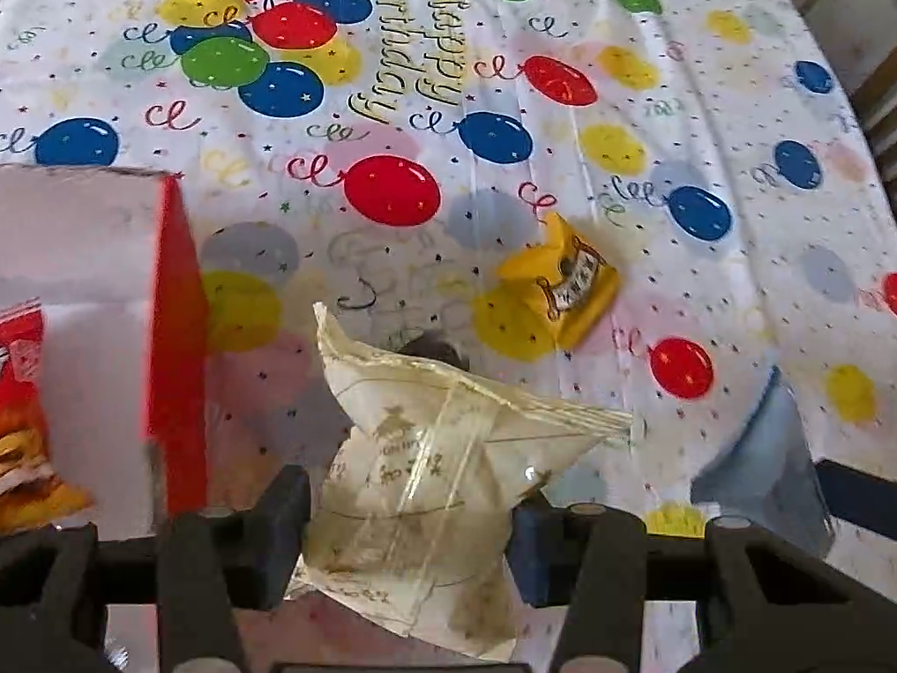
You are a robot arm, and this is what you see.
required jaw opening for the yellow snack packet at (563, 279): 5.3 centimeters
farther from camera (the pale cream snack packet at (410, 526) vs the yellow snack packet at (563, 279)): the yellow snack packet
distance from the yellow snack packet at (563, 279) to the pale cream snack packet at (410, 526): 21.2 centimeters
